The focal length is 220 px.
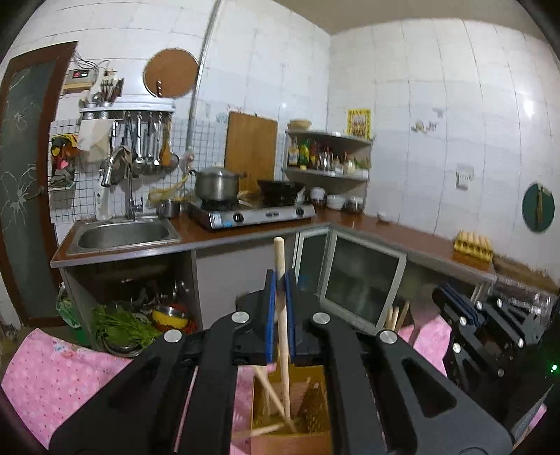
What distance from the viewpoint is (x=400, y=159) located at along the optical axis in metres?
1.48

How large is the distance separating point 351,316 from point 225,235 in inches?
40.14

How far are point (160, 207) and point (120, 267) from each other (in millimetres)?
516

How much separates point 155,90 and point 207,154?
57.0cm

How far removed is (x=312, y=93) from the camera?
69.51 inches

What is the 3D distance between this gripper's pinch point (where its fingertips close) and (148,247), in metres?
0.75

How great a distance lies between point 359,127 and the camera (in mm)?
1714

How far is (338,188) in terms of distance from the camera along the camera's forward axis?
1.92m

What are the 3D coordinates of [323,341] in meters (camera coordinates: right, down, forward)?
(0.014, 0.039, 0.063)

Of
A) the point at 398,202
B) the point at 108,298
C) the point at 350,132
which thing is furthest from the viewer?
the point at 350,132

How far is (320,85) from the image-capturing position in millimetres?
1808

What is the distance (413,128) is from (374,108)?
0.41 m

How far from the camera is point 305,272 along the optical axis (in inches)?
54.00

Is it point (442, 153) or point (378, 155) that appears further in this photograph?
point (378, 155)

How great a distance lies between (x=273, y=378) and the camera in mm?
180

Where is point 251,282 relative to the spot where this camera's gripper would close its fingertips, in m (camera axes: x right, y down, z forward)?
(-0.155, 0.297, 1.031)

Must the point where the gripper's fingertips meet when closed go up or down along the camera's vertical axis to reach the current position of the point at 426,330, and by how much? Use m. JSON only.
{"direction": "down", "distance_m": 0.231}

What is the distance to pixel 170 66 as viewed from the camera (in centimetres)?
94.2

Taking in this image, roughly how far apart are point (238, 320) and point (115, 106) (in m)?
1.30

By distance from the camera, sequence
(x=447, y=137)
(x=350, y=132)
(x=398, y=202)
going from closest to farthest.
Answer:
(x=447, y=137)
(x=398, y=202)
(x=350, y=132)

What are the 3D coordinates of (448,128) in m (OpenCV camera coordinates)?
(1.254, -0.705, 1.125)

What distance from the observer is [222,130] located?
1.34m

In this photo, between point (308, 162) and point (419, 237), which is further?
point (308, 162)

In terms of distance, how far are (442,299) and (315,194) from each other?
1.74 metres

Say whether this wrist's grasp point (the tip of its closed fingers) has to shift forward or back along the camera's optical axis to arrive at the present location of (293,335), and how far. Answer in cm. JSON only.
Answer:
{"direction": "back", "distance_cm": 6.6}

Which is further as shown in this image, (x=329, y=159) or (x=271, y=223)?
(x=329, y=159)

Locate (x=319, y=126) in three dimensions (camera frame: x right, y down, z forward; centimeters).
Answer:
(38.6, -94.0, 193.0)
